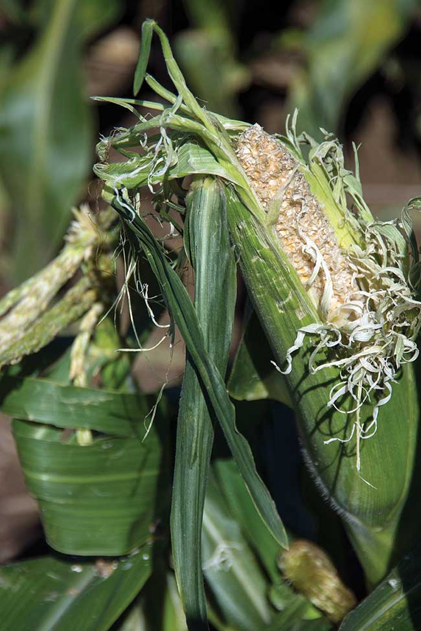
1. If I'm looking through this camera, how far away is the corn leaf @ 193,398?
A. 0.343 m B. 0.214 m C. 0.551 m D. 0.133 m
C
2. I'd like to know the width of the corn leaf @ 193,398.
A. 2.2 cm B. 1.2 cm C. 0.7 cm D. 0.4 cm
A
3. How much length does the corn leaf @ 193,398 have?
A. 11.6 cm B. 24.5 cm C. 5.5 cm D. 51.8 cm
B
